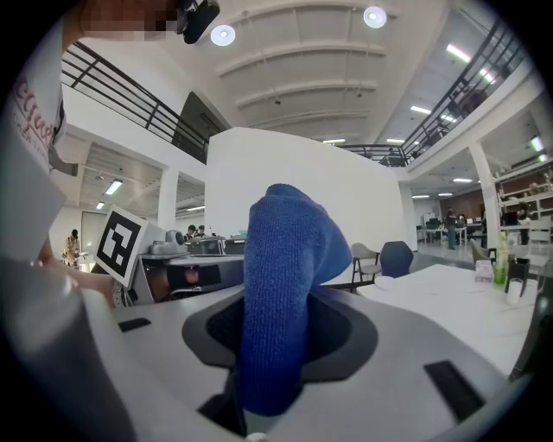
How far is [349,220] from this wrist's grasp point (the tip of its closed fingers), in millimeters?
2260

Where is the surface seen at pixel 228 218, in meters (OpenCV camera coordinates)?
(-0.986, -0.051, 2.442)

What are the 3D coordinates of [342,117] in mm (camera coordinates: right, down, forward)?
(2933, -4807, 4737)

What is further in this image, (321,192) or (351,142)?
(351,142)

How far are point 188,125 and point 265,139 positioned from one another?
1901 millimetres

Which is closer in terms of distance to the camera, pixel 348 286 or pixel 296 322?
pixel 296 322

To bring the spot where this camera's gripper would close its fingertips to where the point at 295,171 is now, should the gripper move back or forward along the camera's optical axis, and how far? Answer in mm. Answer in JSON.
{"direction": "forward", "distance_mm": 2161}

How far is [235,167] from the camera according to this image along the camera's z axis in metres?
2.519

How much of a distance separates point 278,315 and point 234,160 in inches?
116.98

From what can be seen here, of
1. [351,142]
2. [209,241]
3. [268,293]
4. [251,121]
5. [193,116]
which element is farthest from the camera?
[351,142]

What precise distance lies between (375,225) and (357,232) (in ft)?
1.190

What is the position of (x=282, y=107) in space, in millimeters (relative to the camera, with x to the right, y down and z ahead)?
(157, -4760, 4407)

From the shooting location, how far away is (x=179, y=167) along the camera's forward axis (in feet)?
6.711

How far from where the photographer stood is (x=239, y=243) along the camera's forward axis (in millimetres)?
1521

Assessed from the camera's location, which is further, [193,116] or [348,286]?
[193,116]

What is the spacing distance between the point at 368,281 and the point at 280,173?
2526mm

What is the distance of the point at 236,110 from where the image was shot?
4.025 m

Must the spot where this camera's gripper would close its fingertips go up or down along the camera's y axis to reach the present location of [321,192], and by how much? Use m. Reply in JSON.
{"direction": "up", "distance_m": 0.544}

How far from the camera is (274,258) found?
0.293ft

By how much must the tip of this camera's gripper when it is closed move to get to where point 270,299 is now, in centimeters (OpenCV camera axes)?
(0.1, 0.3, -2.1)

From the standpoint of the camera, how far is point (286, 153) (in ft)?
7.659

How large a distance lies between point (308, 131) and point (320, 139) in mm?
861

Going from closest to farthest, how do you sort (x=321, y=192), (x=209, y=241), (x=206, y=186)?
1. (x=209, y=241)
2. (x=321, y=192)
3. (x=206, y=186)

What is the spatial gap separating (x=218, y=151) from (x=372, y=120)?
6.323 meters

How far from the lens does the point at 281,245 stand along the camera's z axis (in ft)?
0.296

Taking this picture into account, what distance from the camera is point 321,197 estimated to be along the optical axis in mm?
2145

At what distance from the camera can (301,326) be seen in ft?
0.293
